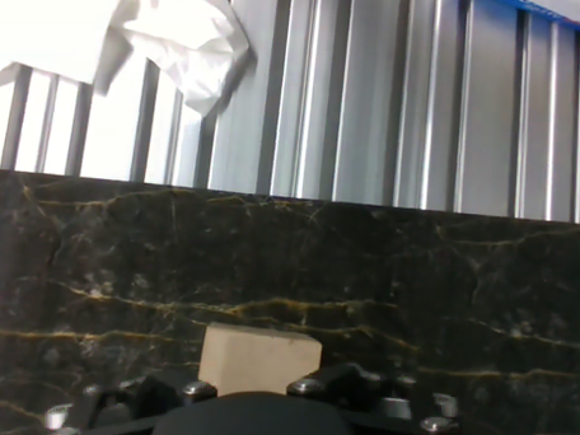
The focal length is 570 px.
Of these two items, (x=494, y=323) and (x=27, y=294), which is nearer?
(x=27, y=294)

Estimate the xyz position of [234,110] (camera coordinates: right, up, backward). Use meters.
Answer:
(-0.036, 0.069, -0.369)

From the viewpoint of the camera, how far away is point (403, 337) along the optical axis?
357mm

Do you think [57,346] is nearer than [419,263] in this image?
Yes

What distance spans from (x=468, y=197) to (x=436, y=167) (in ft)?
0.091

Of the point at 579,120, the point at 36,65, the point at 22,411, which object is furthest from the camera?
the point at 579,120

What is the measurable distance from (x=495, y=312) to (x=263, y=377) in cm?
16.0

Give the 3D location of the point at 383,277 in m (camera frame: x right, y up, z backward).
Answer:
(0.058, -0.038, -0.361)

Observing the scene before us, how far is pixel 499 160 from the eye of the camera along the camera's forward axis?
37.9 cm

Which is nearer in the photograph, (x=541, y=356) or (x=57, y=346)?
(x=57, y=346)

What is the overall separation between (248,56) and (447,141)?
0.140m

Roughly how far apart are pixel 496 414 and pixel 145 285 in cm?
22.6

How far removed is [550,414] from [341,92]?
23.6 centimetres

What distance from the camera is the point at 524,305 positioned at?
14.41 inches

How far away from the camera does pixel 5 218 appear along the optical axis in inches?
13.62

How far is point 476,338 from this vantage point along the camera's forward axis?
1.183ft

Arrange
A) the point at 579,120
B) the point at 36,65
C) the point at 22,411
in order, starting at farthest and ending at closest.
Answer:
the point at 579,120 > the point at 36,65 > the point at 22,411

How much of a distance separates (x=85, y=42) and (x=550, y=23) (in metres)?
0.306

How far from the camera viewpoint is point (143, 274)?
34.9 cm

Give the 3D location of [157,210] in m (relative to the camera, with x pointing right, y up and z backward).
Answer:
(-0.083, 0.004, -0.355)

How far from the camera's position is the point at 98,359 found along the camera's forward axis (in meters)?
0.339

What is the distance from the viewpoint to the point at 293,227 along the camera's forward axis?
1.183ft

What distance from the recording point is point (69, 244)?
34.7cm
